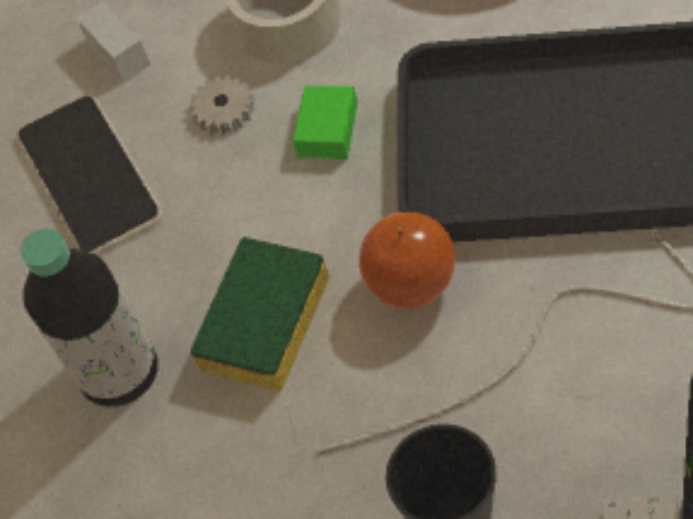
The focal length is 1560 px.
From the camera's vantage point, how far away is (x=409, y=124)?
1.29 meters

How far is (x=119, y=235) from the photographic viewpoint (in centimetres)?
127.3

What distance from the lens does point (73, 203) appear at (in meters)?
1.30

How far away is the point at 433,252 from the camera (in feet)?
3.79

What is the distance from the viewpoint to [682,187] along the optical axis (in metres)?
1.22

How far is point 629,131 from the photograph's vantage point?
4.112ft
